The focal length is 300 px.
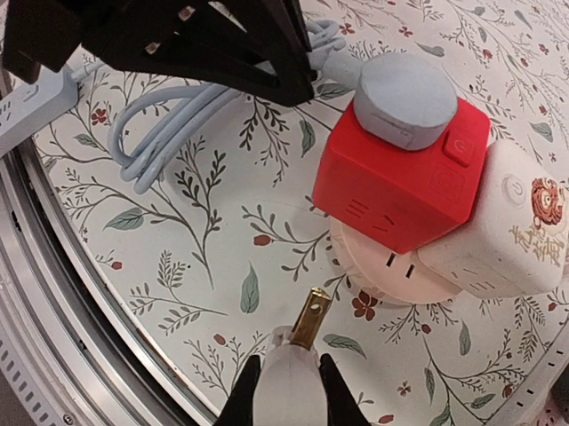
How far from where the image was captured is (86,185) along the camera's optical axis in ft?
0.643

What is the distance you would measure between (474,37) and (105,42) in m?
0.304

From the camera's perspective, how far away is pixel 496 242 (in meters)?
0.097

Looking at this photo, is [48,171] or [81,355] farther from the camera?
[48,171]

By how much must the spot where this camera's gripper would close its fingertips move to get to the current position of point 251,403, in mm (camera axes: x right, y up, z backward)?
(-10, 5, 29)

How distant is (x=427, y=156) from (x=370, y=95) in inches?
1.23

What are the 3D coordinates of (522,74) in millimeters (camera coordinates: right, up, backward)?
(234, 135, -215)

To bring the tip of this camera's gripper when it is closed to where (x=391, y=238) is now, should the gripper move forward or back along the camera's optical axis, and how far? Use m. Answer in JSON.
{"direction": "forward", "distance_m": 0.036}

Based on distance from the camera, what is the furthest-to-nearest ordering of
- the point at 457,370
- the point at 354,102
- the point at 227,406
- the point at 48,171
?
the point at 48,171
the point at 457,370
the point at 354,102
the point at 227,406

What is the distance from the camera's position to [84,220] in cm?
19.2

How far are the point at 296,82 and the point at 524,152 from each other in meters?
0.108

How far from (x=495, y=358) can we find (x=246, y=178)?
230 millimetres

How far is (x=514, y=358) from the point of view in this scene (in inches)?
6.82

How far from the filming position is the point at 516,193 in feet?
0.329

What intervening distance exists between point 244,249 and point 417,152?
0.124 m

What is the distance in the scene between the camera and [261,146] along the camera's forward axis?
200 mm

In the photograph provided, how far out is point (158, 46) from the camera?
0.091m

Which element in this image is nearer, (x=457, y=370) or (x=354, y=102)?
(x=354, y=102)

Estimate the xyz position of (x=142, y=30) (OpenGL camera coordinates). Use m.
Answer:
(-0.044, 0.055, -0.074)

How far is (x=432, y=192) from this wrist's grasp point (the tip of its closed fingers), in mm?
78

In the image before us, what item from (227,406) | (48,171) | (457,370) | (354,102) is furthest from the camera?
(48,171)

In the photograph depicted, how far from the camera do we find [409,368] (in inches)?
6.89

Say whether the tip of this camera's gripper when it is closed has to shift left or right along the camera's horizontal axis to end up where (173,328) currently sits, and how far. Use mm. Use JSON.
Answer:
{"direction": "left", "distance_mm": 75}

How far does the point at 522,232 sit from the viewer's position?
9.6 cm

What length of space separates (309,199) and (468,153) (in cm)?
11.0

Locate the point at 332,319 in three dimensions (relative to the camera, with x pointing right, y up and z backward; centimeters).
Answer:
(3.0, -6.8, -18.2)

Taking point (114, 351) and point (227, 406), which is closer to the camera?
point (227, 406)
